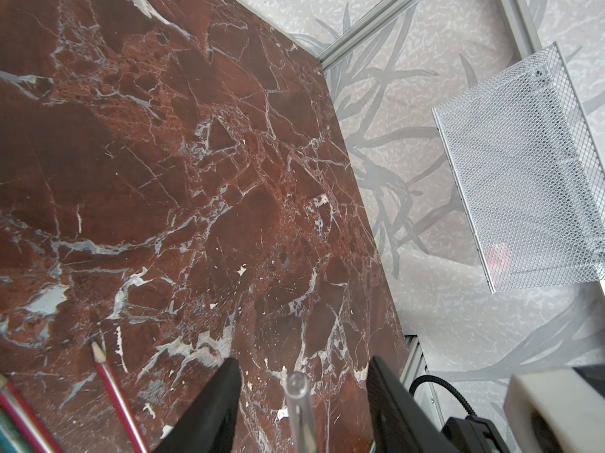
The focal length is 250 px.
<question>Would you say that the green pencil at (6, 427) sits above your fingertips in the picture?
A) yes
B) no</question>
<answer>B)</answer>
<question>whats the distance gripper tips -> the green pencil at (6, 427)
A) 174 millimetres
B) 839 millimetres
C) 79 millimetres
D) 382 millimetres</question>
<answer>A)</answer>
